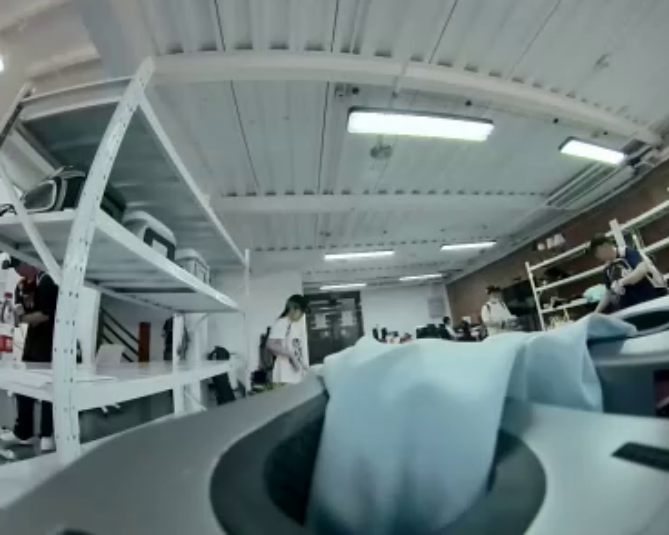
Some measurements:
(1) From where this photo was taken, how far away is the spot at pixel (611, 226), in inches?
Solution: ~108.3 in
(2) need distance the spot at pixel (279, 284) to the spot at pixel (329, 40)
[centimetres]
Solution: ~544.7 cm
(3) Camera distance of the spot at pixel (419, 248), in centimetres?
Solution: ~553.4 cm
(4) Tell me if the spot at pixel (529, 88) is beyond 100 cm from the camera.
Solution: yes
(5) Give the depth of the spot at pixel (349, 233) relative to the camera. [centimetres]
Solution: ~485.4 cm
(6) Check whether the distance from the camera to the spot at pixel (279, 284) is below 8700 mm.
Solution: yes
